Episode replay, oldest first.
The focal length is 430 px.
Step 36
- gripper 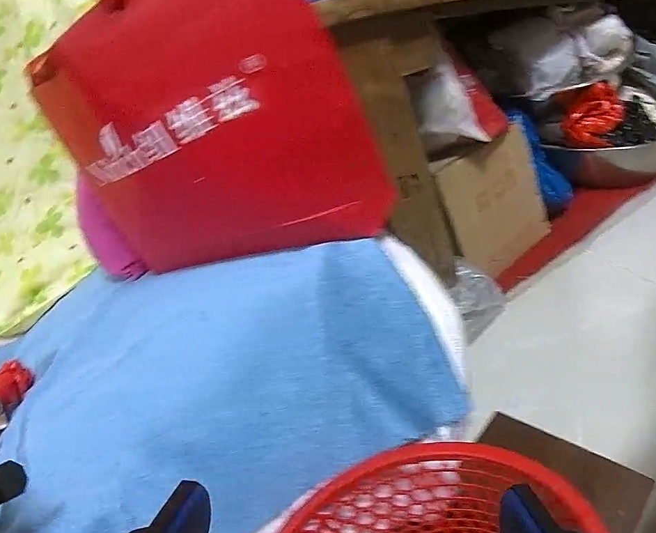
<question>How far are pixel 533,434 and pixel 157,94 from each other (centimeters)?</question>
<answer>~48.6 centimetres.</answer>
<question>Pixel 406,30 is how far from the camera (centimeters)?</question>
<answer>~61.4 centimetres.</answer>
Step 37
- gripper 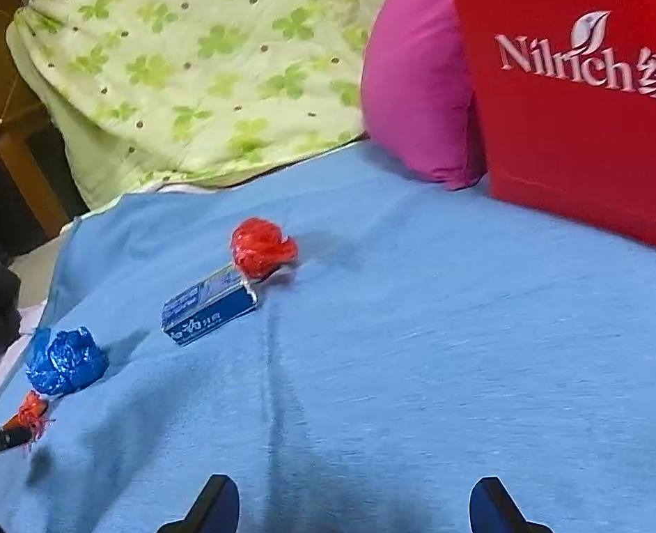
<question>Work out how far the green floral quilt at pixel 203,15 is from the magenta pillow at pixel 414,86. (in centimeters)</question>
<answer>~75.6 centimetres.</answer>
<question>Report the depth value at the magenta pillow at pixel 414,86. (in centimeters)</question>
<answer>~49.8 centimetres.</answer>
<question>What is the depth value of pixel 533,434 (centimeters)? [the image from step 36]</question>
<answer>~37.5 centimetres.</answer>
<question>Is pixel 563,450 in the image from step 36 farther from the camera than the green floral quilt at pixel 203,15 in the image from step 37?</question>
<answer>No.</answer>
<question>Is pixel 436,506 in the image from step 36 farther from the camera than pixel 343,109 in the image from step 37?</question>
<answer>No.</answer>
